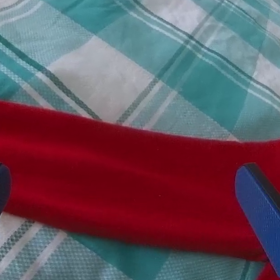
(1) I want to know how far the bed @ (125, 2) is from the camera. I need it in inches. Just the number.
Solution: 12.3
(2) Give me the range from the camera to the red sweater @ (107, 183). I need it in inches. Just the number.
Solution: 8.0
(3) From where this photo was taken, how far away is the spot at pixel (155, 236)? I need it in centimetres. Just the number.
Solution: 19.2
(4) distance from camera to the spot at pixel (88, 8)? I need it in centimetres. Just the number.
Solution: 28.5
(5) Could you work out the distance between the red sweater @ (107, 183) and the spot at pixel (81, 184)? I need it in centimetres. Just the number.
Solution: 1.9
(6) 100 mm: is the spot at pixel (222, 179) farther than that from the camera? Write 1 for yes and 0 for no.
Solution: 1
